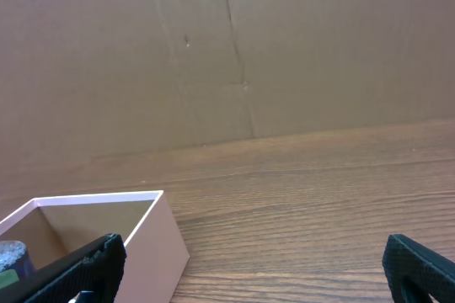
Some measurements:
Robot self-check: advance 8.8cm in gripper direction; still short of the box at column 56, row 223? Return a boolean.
True

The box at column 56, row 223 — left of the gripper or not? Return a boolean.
True

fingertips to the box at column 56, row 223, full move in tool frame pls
25.1cm to the left, then 16.0cm down, then 20.5cm forward

